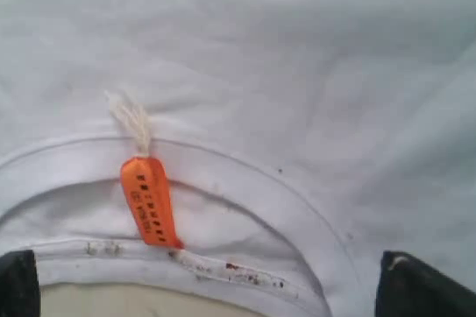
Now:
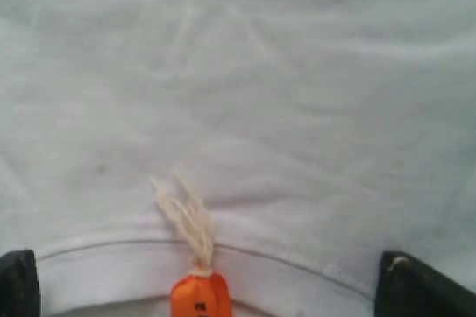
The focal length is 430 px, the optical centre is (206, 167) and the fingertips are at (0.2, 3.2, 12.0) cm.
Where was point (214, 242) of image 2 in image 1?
[152, 136]
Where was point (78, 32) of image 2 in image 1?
out of view
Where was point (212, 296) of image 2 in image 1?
[149, 171]
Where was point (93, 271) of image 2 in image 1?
[66, 161]
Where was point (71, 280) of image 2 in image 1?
[50, 168]
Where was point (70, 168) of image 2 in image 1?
[45, 87]
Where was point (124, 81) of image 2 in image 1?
[81, 20]
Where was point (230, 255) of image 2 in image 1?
[165, 146]
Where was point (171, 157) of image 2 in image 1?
[119, 76]
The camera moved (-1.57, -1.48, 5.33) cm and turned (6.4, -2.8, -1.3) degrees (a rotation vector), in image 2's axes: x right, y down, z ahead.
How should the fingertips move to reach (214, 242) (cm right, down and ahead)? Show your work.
In image 1: (152, 136)
Lens distortion: small
Corrected for the turn = (152, 136) rotated by (-6.4, 2.8, 1.3) degrees = (174, 183)
Shift in y = 183 - 242 = -59 px
Pixels from centre = 183 - 167 = 16 px
Depth = (focal length * move down - pixels from centre * move ahead) / shift = (430 * (-1.48) - 16 * 5.33) / (-59) = (-636.4 - 85.28) / (-59) = -721.68 / (-59) = 12.2 cm
Right of the camera = (x - centre x) * depth / focal length = (214 - 206) * 12.2 / 430 = 0.2 cm
Down from the camera = (y - centre y) * depth / focal length = (242 - 167) * 12.2 / 430 = 2.1 cm
Offset = (right, down, depth) - fingertips = (0.2, 2.1, 12.2) - (0.2, 3.2, 12.0) = (0.0, -1.1, 0.2) cm
Would the fingertips close on that exact spot? maybe
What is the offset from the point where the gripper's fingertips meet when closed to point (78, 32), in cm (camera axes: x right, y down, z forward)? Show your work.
In image 1: out of view, so can't triangulate
Depth by eye: about 11.8 cm
Right of the camera = (x - centre x) * depth / focal length = (78 - 206) * 11.8 / 430 = -3.5 cm
Down from the camera = (y - centre y) * depth / focal length = (32 - 167) * 11.8 / 430 = -3.7 cm
Offset = (right, down, depth) - fingertips = (-3.5, -3.7, 11.8) - (0.2, 3.2, 12.0) = (-3.7, -6.9, -0.2) cm
Would the fingertips close on that exact spot? no
